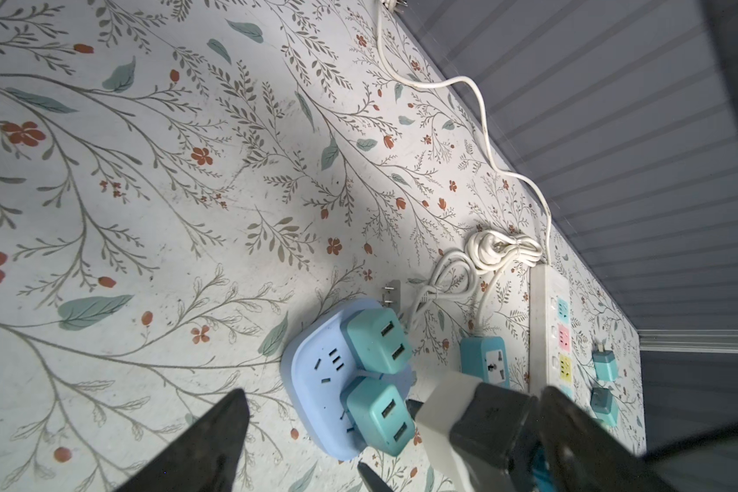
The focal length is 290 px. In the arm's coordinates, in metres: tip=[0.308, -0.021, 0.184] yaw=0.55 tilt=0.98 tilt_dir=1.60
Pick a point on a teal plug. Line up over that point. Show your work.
Teal plug: at (374, 330)
Going straight down, the gripper lands at: (255, 374)
Error right in the image ≈ 0.058 m
Error up in the image ≈ 0.027 m
Image right, in the arm's axes = (cos(yaw), sin(yaw)) = (cos(0.55), sin(0.55)) = (0.853, 0.523)
Image up, in the arm's axes = (-sin(yaw), cos(yaw)) = (-0.523, 0.853)
Move = error right × image right + error up × image up = 0.058 × (0.853, 0.523) + 0.027 × (-0.523, 0.853) = (0.035, 0.053) m
Target = tip + move = (0.308, -0.021) + (0.035, 0.053) = (0.343, 0.032) m
Length of the move = √(0.035² + 0.053²) = 0.064 m
Lined up before moving (within 0.02 m)? 0.064 ≥ 0.02, so no
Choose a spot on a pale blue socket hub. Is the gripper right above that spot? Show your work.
Pale blue socket hub: at (307, 364)
Going straight down, the gripper lands at: (255, 374)
Error right in the image ≈ 0.028 m
Error up in the image ≈ 0.006 m
Image right, in the arm's axes = (cos(yaw), sin(yaw)) = (cos(0.55), sin(0.55)) = (0.853, 0.523)
Image up, in the arm's axes = (-sin(yaw), cos(yaw)) = (-0.523, 0.853)
Move = error right × image right + error up × image up = 0.028 × (0.853, 0.523) + 0.006 × (-0.523, 0.853) = (0.021, 0.020) m
Target = tip + move = (0.308, -0.021) + (0.021, 0.020) = (0.329, -0.001) m
Length of the move = √(0.021² + 0.020²) = 0.029 m
Lined up (within 0.02 m)? 0.029 ≥ 0.02, so no
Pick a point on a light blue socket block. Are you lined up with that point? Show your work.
Light blue socket block: at (371, 399)
Going straight down, the gripper lands at: (255, 374)
Error right in the image ≈ 0.060 m
Error up in the image ≈ -0.015 m
Image right, in the arm's axes = (cos(yaw), sin(yaw)) = (cos(0.55), sin(0.55)) = (0.853, 0.523)
Image up, in the arm's axes = (-sin(yaw), cos(yaw)) = (-0.523, 0.853)
Move = error right × image right + error up × image up = 0.060 × (0.853, 0.523) + (-0.015) × (-0.523, 0.853) = (0.059, 0.019) m
Target = tip + move = (0.308, -0.021) + (0.059, 0.019) = (0.367, -0.002) m
Length of the move = √(0.059² + 0.019²) = 0.062 m
Lined up (within 0.02 m)? 0.062 ≥ 0.02, so no
